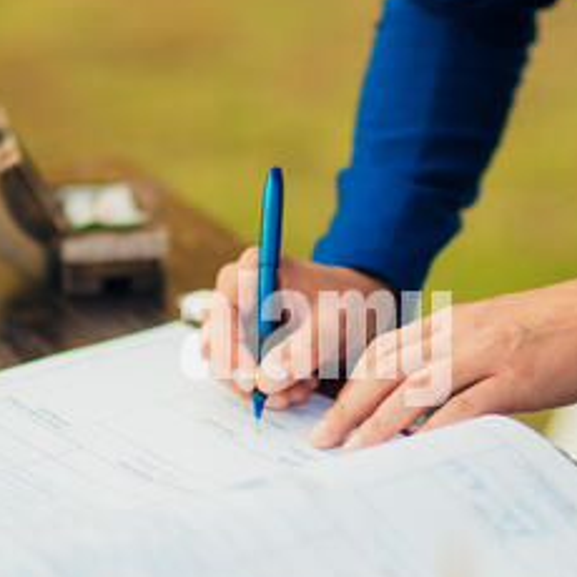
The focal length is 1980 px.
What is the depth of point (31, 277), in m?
1.21
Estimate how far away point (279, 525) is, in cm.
79.6
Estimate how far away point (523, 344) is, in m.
0.96
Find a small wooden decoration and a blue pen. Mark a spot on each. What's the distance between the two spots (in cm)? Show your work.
Small wooden decoration: pixel (76, 219), depth: about 120.6 cm
Blue pen: pixel (269, 267), depth: about 101.5 cm
Gap across the image: about 12.8 cm
Depth gap = 120.6 - 101.5 = 19.1 cm
Distance = sqrt(gap across the image^2 + depth gap^2) = sqrt(12.8^2 + 19.1^2) = 23.0 cm
